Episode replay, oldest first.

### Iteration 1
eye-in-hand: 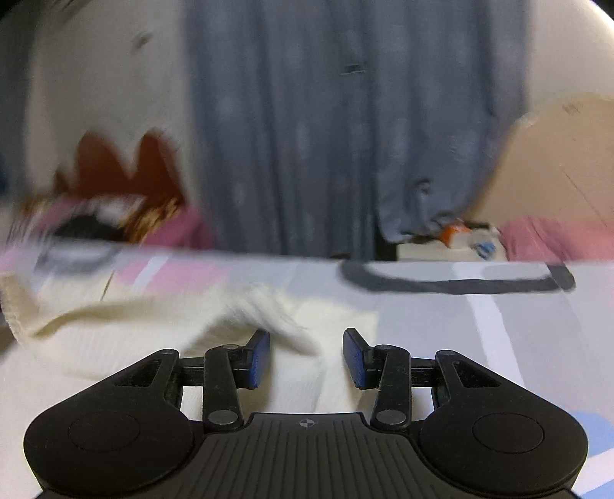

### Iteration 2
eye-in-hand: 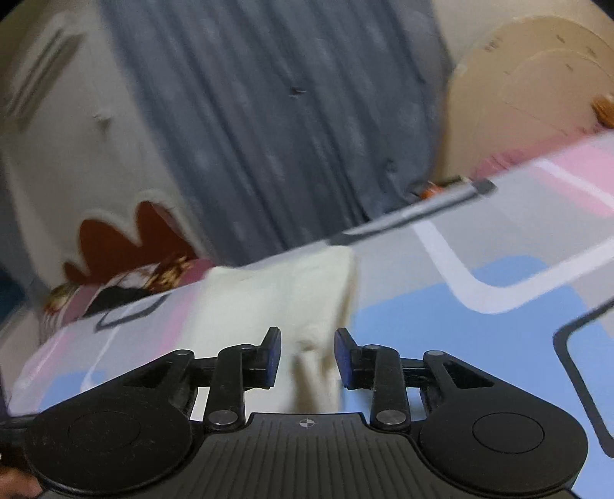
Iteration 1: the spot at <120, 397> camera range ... 0.054 m
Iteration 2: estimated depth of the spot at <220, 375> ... 0.074 m
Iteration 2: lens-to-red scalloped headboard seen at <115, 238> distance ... 1.390 m
